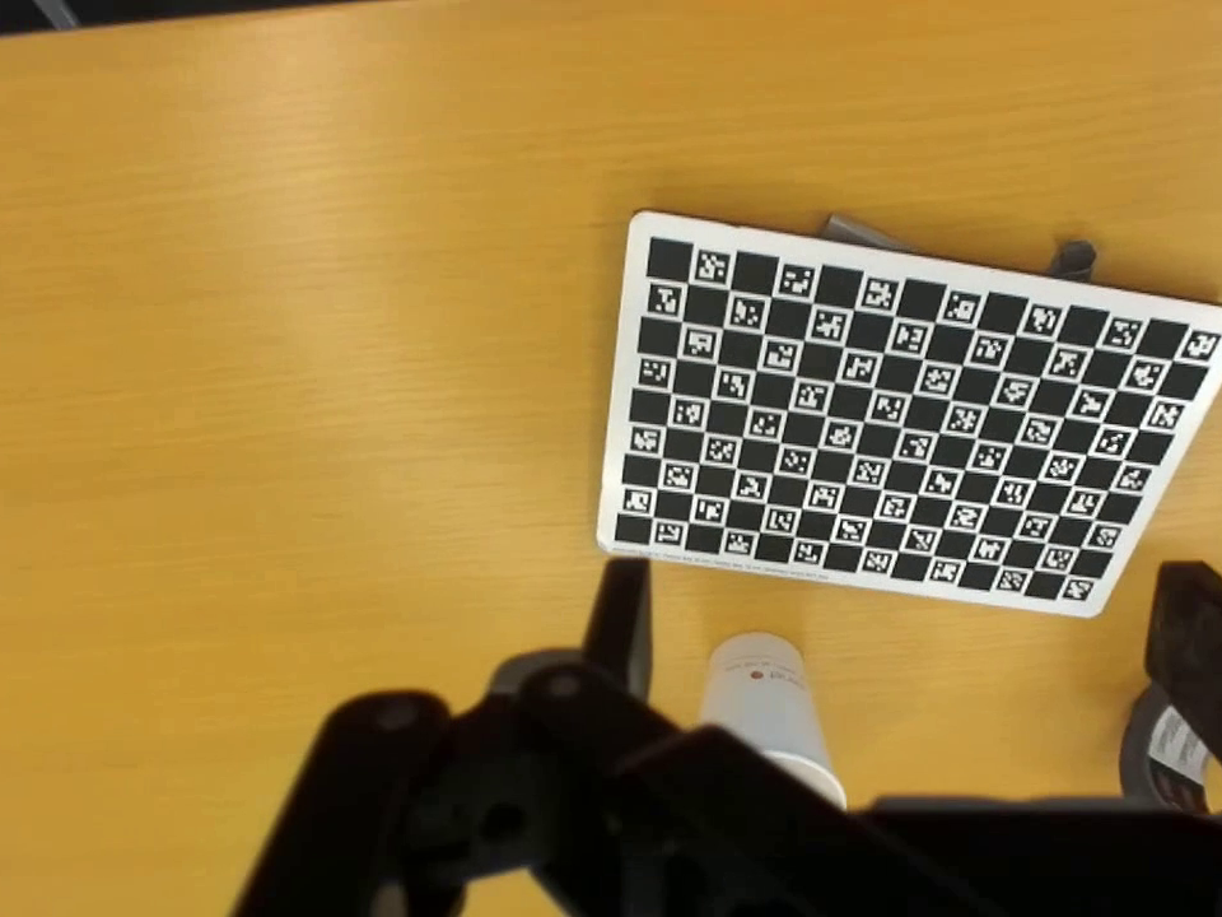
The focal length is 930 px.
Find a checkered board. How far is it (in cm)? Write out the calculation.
Location: (908, 418)
Edge pixels: (613, 379), (1176, 464)
Size in pixels = sqrt((1176 - 613)^2 + (464 - 379)^2) = 569 px
Real size: about 29.7 cm
Distance = focal length * real size / size in pixels = 930 * 29.7 / 569 = 48.5 cm
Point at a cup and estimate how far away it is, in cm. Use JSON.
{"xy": [755, 698], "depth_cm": 50.7}
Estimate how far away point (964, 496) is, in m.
0.507
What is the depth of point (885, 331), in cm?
45.3
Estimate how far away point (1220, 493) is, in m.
0.517
